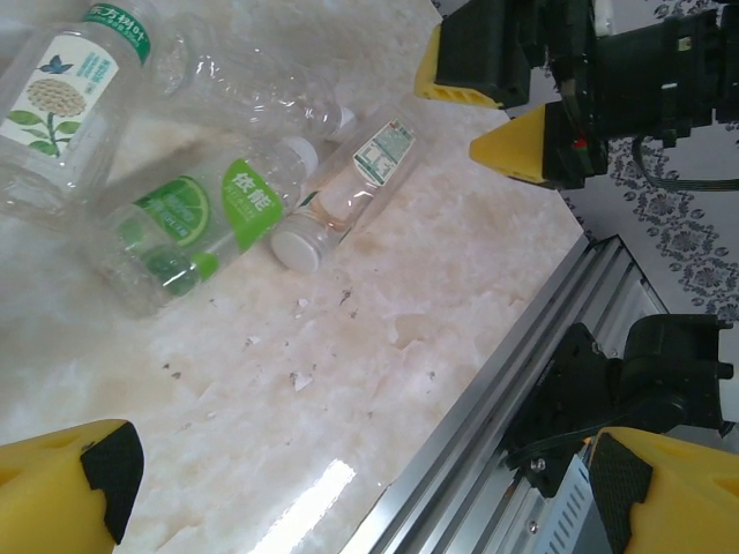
Input: gripper left or right of the aluminium rail seen at x=497, y=404?
Output: Left.
Input: which direction does the aluminium rail seen at x=497, y=404 need to be dragged to reach the white printed label seen at x=382, y=152, right or left?
Output: Left.
Input: can you tell me if the aluminium rail seen at x=497, y=404 is down or up from the white printed label seen at x=382, y=152 in the picture?
Output: Down.
